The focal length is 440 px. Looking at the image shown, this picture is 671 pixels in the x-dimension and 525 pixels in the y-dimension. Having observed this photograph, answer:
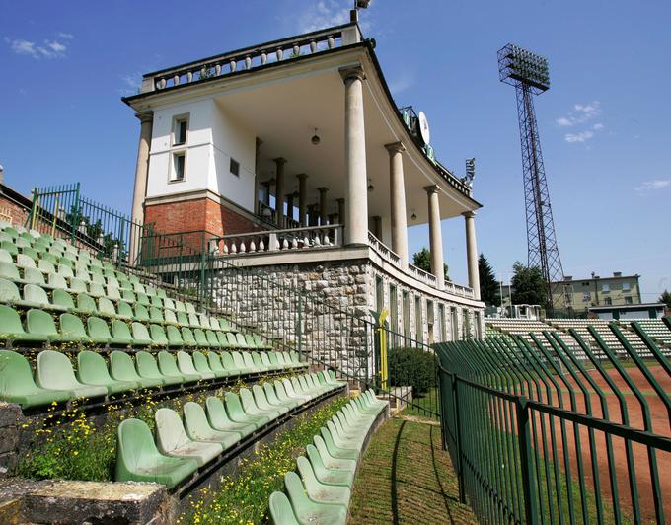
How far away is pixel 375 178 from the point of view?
1024 inches

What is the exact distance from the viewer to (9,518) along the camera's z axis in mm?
2176

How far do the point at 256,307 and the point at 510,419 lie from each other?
36.5 ft

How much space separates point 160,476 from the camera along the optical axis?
2.65 m

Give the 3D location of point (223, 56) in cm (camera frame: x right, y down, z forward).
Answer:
(-437, -803, 1703)

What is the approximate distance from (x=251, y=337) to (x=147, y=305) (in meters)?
2.86

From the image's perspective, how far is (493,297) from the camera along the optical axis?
64.4m

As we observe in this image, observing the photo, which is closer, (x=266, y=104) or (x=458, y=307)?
(x=266, y=104)

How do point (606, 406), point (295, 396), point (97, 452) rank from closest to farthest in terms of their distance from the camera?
point (606, 406)
point (97, 452)
point (295, 396)

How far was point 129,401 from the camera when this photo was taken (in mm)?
4258

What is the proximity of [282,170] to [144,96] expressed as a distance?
736cm

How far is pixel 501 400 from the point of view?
135 inches

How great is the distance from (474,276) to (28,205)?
24.5 metres

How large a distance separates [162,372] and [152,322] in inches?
102

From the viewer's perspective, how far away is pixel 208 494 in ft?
11.3

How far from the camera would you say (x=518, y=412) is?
269cm

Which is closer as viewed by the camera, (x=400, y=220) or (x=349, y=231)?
(x=349, y=231)

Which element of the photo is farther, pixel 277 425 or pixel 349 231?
pixel 349 231

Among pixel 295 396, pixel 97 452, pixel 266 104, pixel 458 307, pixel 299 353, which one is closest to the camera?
pixel 97 452

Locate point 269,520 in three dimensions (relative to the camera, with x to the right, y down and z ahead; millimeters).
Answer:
(-379, 1490, 2520)

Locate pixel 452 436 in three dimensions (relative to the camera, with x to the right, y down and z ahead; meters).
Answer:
(1.59, 2.36, 5.92)

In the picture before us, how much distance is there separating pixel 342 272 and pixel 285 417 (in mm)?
7538

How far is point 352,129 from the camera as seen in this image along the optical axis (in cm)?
1432
